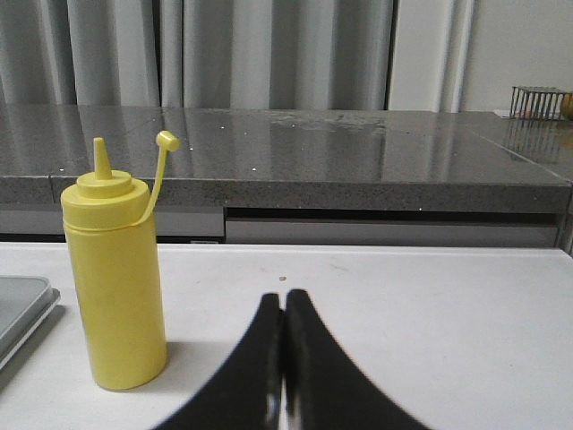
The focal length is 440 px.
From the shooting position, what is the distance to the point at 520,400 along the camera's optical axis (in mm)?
357

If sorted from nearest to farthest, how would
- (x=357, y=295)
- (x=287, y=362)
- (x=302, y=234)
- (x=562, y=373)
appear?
1. (x=287, y=362)
2. (x=562, y=373)
3. (x=357, y=295)
4. (x=302, y=234)

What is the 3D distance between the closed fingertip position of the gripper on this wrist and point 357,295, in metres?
0.400

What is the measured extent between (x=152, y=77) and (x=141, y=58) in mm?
52

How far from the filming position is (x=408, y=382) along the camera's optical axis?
14.81 inches

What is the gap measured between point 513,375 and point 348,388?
38.4 cm

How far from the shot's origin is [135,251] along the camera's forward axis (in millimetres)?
328

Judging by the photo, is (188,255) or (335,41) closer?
(188,255)

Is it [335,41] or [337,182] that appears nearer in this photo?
[337,182]

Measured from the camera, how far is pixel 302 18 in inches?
45.42

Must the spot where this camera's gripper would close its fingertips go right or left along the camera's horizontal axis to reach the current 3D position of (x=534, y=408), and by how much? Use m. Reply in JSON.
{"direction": "right", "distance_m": 0.194}

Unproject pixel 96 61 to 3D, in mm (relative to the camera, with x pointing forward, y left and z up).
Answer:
(1155, 487, 371)

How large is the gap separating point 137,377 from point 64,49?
104.2 cm

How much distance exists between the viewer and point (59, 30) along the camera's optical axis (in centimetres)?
111.8

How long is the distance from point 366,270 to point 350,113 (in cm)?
65.8

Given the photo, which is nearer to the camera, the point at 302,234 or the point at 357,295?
the point at 357,295

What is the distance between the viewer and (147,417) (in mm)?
338

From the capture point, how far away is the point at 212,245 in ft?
2.027

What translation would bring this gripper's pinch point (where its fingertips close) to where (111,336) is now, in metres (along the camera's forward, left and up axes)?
(0.226, 0.136, -0.070)

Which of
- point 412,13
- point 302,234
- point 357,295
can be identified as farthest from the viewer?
point 412,13

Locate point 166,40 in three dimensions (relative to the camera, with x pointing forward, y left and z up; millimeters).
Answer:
(1115, 295, 411)

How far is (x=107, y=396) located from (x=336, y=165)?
0.434 meters

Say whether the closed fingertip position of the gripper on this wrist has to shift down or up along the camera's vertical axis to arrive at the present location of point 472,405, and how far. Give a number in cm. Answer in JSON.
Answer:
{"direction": "down", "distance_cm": 12.7}

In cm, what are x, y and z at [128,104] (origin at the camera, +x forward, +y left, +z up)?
(118.0, 41.3, 26.6)

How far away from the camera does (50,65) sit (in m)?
1.153

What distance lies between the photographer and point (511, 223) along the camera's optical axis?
0.622 metres
